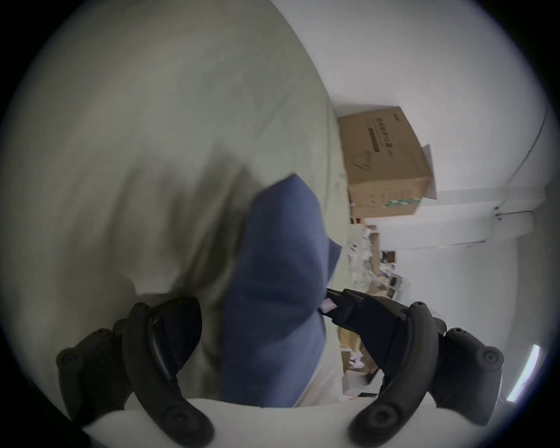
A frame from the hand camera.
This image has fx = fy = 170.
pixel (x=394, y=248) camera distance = 251.1 centimetres
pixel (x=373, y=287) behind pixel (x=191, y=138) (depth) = 123.7 centimetres
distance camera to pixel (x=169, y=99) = 6.7 centimetres
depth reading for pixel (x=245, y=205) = 13.1 centimetres
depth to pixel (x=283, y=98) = 20.7 centimetres
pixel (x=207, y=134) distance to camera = 9.6 centimetres
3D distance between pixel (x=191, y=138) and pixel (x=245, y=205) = 6.6 centimetres
